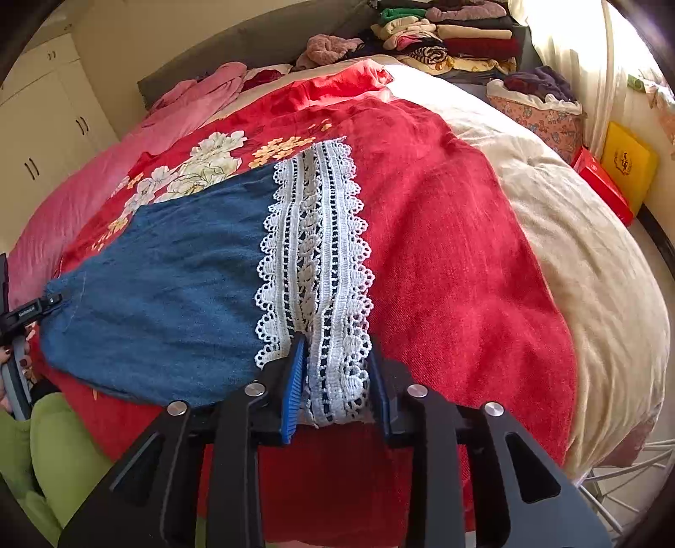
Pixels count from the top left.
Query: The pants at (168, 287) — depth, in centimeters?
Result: Roughly 17.1 cm from the viewpoint.
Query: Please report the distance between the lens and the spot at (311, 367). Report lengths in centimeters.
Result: About 10.2 cm from the camera.
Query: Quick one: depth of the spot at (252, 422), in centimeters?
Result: Somewhere near 6.4 cm.
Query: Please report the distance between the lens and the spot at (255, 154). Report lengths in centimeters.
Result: Maybe 33.0 cm.
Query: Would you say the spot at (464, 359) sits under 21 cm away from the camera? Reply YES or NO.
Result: YES
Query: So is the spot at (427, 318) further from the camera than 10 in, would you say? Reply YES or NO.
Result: NO
